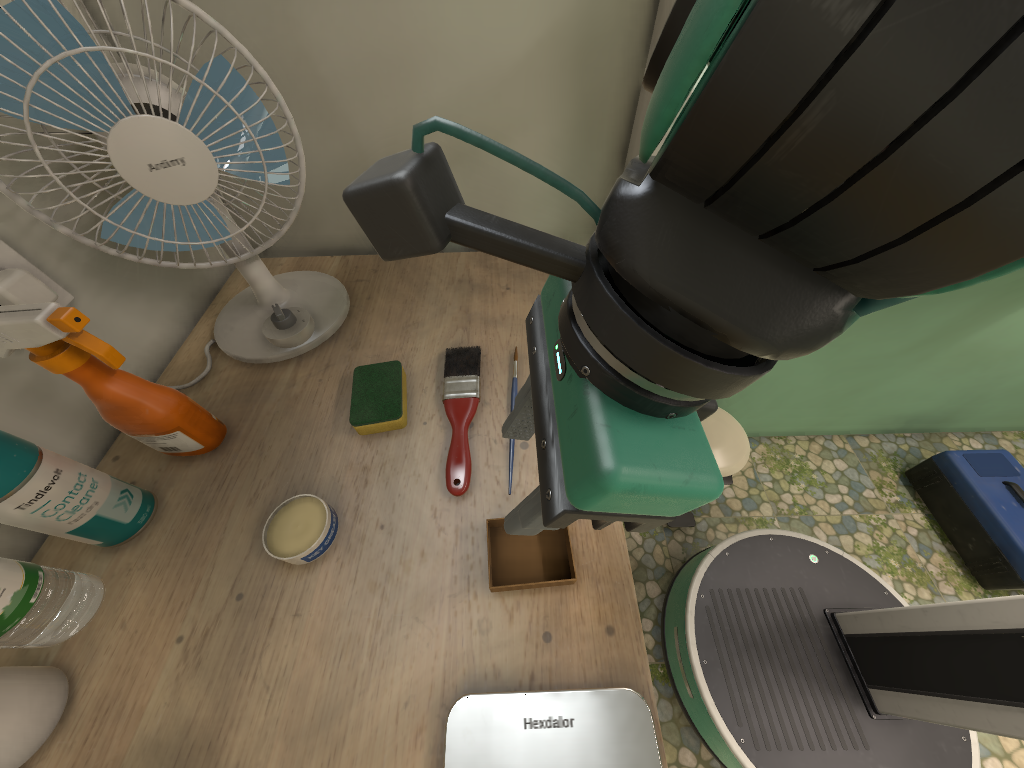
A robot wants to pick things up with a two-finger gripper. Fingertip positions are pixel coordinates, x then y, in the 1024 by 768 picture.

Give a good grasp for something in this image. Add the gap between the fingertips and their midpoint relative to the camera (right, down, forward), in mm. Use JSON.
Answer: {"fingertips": [[438, 415], [487, 412]], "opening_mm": 65, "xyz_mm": [-66, 40, 484]}

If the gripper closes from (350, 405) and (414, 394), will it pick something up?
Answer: Yes

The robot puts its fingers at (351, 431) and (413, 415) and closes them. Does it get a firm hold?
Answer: Yes

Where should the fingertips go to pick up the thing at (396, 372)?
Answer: [[350, 428], [413, 395]]

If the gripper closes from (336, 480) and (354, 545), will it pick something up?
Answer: No

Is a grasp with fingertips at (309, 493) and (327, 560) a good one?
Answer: Yes

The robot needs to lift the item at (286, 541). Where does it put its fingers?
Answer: [[277, 571], [333, 495]]

